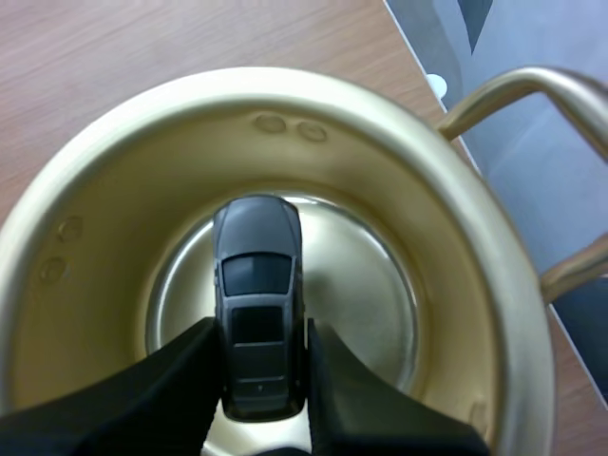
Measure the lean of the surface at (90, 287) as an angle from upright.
approximately 8°
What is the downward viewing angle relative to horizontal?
approximately 76°
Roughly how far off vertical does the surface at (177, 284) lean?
approximately 78°
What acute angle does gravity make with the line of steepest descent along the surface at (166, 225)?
approximately 11°
